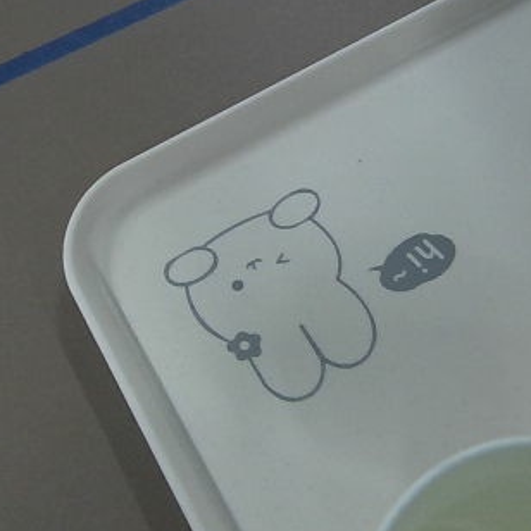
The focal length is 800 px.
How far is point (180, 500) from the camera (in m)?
0.23
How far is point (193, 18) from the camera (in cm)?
32.6
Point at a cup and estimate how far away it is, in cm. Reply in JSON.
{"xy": [521, 512], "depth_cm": 19.8}
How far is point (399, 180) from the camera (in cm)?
28.2
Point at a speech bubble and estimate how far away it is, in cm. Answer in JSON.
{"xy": [421, 257], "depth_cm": 26.7}
